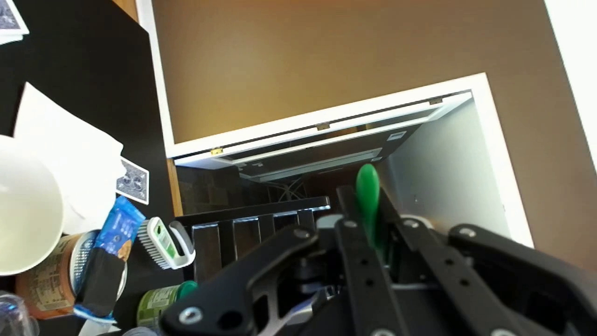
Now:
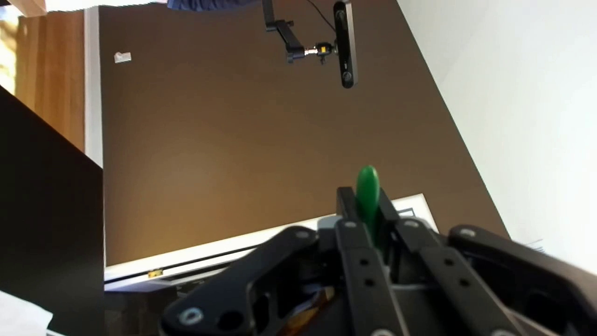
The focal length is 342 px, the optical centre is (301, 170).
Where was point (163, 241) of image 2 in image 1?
[220, 122]
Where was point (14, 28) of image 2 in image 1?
out of view
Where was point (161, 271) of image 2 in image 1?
[222, 149]
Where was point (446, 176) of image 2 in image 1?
[517, 53]
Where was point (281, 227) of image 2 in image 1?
[330, 110]
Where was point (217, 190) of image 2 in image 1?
[267, 73]
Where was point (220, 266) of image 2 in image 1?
[276, 147]
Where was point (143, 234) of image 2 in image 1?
[203, 115]
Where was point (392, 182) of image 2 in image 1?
[451, 61]
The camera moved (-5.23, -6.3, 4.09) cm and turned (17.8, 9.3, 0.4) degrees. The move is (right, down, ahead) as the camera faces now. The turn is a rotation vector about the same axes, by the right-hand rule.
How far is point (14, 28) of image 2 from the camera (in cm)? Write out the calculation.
In image 1: out of view, so can't triangulate
Depth ≈ 185.9 cm
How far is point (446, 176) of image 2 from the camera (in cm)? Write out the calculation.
In image 1: (517, 53)
Lens distortion: small
Without the rotation = (517, 53) rotated by (-17.8, -9.3, -0.4) degrees = (437, 167)
Parallax in x = 437 - 446 = -9 px, too small to triangulate
Depth ≈ 235.8 cm
